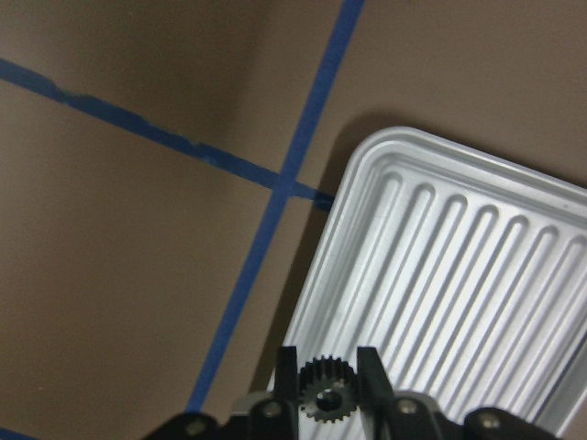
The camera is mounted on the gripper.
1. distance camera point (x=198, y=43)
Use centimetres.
The camera is 21.9 cm from point (x=198, y=43).
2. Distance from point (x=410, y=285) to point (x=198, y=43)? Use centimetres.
The distance is about 18.2 cm.
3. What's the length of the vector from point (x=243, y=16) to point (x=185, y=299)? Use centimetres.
My estimate is 16.5 cm.
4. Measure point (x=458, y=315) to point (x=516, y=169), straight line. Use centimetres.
Roughly 9.6 cm.
